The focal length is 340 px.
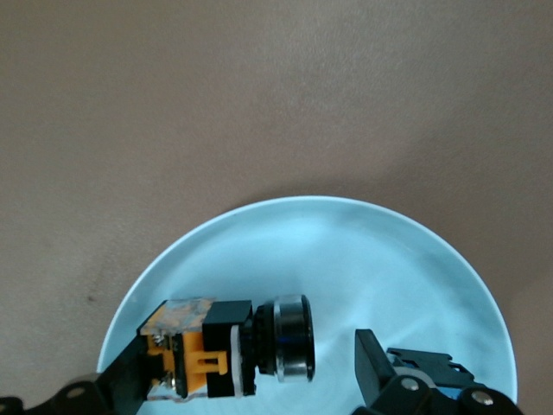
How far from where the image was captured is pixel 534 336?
0.550ft

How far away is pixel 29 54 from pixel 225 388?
164 mm

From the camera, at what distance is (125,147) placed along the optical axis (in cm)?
15.2

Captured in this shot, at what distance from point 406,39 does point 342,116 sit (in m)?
0.046

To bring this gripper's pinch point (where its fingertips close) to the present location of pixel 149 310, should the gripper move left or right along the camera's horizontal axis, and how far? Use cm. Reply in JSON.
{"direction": "left", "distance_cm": 4.7}

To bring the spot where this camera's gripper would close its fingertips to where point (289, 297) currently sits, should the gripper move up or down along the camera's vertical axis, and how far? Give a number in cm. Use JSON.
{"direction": "up", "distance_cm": 2.5}

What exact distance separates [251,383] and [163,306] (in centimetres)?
4.9

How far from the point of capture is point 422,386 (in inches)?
4.04

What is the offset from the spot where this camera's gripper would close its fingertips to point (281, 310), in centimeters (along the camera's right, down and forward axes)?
(1.1, -2.2, -3.0)

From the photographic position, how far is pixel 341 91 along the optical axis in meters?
0.153

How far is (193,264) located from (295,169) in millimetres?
63

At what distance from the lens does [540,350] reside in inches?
6.63

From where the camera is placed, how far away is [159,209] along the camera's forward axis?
6.10 inches

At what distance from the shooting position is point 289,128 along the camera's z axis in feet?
0.505

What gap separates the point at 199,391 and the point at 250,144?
4.08 inches

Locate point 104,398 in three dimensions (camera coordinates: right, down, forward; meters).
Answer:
(-0.056, 0.060, 0.107)

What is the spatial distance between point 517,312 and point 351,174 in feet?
0.359

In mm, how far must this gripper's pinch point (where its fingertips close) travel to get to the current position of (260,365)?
34

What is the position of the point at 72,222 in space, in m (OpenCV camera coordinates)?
(-0.096, 0.005, 0.154)

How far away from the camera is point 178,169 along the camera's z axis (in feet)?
0.504

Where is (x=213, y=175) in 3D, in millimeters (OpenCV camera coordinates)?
(-30, -16, 154)

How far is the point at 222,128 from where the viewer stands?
0.501 ft
